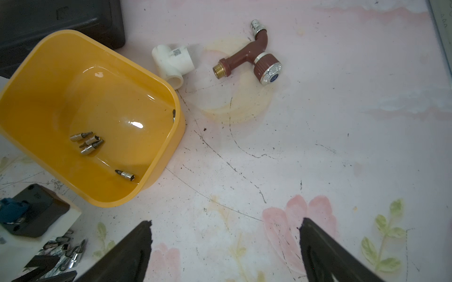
Q: alignment move for the white pipe fitting at (x=173, y=62)?
A: Left by 3.2 in, up by 3.0 in.
Q: You're looking through the wrist camera. How would you move to aim straight at the yellow box at (x=76, y=88)?
A: Left by 10.5 in, up by 1.4 in.
Q: How far must the fingertips go to be at the brown tap at (x=253, y=54)?
A: About 9.3 in.
